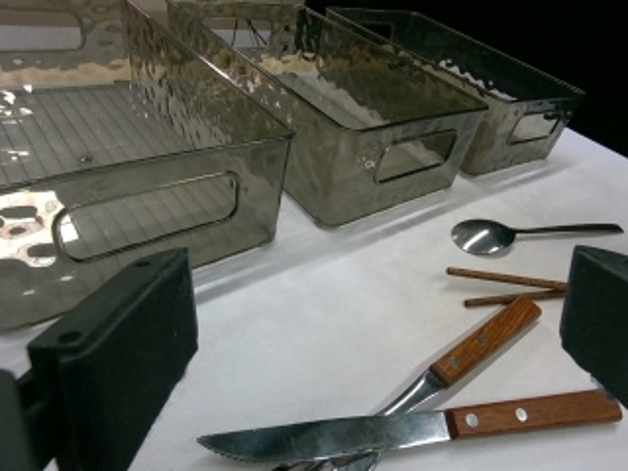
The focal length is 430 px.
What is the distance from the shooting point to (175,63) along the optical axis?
0.321 m

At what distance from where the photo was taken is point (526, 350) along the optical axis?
238 mm

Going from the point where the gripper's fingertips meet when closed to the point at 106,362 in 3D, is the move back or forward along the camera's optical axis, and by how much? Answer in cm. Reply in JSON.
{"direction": "back", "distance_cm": 4.8}

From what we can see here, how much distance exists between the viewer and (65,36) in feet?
1.200

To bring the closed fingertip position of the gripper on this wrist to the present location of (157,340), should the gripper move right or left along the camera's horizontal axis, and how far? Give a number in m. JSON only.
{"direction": "left", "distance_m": 0.047}

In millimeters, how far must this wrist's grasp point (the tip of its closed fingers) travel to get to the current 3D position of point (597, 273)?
51

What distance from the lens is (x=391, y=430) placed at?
0.594ft

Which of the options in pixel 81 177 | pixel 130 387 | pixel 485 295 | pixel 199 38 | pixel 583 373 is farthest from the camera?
pixel 199 38

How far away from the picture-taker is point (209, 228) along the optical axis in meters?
0.231

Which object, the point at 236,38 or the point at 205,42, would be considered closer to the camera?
the point at 205,42

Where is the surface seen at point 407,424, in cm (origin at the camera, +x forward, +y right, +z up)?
(18.3, 4.1, -8.3)

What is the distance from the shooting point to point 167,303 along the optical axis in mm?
83

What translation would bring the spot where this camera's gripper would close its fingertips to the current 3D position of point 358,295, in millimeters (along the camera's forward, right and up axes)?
(140, 9, -28)

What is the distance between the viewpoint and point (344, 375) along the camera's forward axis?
20.8 cm

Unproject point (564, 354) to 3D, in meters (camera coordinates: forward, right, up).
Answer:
(0.241, 0.148, -0.071)

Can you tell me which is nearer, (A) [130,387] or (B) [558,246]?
(A) [130,387]

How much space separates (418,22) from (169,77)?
1.191 ft

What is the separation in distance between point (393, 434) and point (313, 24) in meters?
0.432

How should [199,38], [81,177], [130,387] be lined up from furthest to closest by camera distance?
[199,38] → [81,177] → [130,387]

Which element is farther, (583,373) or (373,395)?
(583,373)

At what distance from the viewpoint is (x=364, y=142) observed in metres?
0.256

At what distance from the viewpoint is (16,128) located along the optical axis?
1.053ft

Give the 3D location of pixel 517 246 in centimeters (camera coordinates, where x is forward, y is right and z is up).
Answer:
(31.9, 15.8, -0.8)

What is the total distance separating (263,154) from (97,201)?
0.261ft

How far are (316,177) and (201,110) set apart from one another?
10.0 centimetres

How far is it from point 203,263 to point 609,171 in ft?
1.546

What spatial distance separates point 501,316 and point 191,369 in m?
0.171
